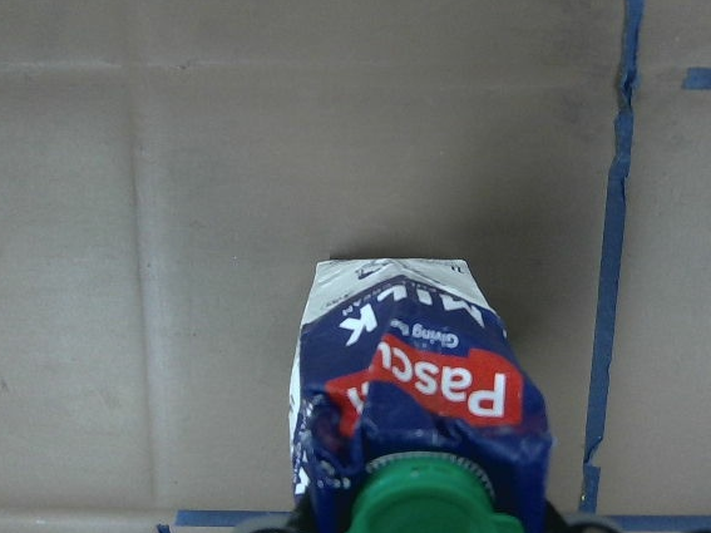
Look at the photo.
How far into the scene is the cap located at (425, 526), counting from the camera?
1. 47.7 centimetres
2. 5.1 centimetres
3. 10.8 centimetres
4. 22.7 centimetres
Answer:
3
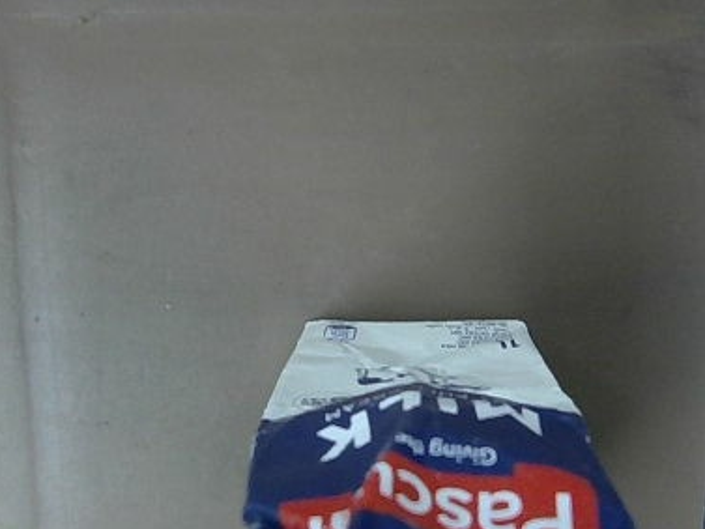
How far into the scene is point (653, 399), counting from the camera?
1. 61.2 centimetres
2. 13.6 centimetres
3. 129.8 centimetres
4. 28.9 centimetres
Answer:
4
